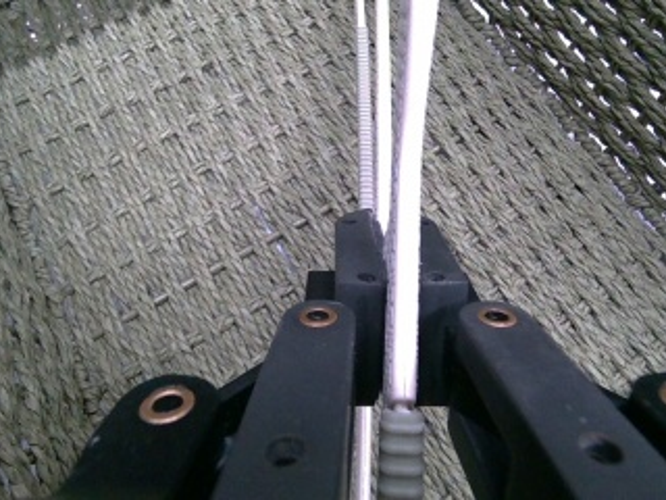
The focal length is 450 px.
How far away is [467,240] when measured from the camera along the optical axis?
0.20 m

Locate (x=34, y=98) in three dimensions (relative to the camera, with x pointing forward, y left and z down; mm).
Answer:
(227, 146, -74)

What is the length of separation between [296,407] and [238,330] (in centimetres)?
13.6

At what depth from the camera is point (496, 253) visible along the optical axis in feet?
0.66

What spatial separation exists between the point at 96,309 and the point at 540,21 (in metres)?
0.24

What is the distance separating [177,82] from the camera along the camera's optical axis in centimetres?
23.1

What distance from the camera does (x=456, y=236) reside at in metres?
0.20

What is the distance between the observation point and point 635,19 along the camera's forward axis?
7.03 inches

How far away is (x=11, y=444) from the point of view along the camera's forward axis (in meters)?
0.12

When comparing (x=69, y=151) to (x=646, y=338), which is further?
(x=69, y=151)

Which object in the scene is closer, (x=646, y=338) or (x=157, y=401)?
(x=157, y=401)

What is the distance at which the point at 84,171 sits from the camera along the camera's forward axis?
8.40 inches

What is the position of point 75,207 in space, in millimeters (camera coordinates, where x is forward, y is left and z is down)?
(208, 115, -19)

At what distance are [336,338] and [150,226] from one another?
0.16m

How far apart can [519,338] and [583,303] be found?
14.7 cm

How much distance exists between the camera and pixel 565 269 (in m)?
0.20

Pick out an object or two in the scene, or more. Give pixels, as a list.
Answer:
- white hanger bar (408, 134)

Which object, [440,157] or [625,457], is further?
[440,157]
